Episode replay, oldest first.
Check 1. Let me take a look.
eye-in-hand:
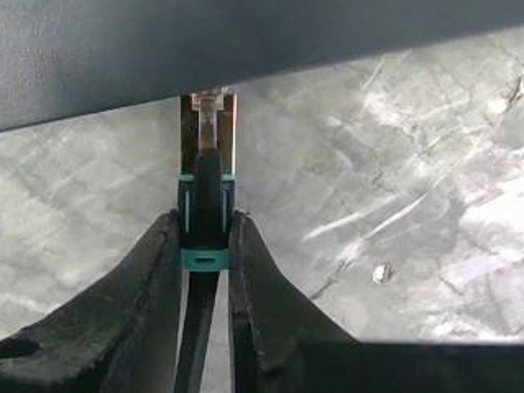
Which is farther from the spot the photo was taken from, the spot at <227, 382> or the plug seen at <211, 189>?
spot at <227, 382>
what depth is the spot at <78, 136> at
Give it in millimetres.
142
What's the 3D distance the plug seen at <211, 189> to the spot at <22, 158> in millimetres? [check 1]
43
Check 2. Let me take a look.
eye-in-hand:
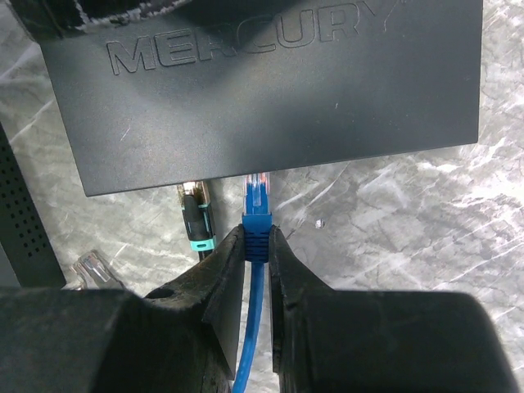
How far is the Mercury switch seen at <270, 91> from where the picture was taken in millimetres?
119
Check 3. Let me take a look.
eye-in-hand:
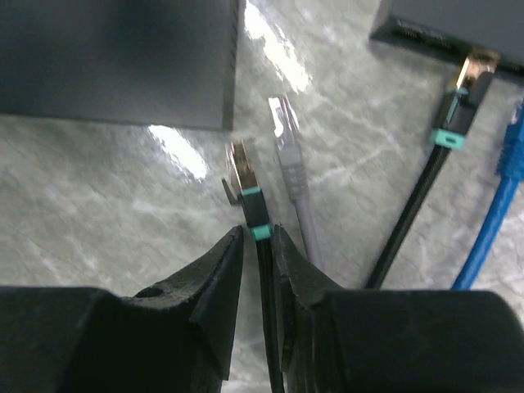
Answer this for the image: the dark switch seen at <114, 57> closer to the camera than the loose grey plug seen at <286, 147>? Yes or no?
Yes.
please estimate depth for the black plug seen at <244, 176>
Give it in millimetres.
143
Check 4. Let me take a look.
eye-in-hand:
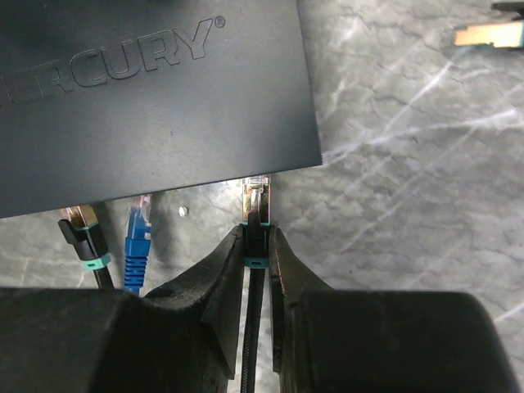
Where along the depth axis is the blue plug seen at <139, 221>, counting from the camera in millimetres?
154
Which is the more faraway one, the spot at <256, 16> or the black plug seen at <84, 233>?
black plug seen at <84, 233>
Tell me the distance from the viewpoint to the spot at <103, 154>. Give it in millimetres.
128
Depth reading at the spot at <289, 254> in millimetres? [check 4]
107
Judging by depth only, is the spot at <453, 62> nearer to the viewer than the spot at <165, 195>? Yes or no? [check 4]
Yes.
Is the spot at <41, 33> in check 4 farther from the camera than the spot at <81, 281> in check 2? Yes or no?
No.
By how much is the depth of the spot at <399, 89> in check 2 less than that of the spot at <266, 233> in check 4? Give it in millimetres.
22
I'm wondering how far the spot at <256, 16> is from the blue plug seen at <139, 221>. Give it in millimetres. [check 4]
104
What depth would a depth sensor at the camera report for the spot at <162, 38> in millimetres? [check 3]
114
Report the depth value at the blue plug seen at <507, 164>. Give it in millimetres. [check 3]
127
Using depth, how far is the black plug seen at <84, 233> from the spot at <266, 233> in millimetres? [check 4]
88
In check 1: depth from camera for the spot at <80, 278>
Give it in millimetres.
155
